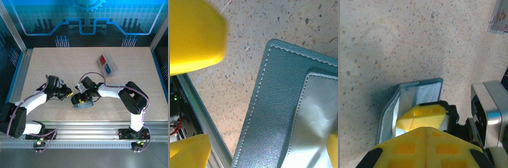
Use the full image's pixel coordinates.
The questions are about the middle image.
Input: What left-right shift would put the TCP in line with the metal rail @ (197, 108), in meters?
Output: left: 0.138 m
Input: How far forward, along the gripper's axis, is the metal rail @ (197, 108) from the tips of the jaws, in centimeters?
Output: 16.2 cm
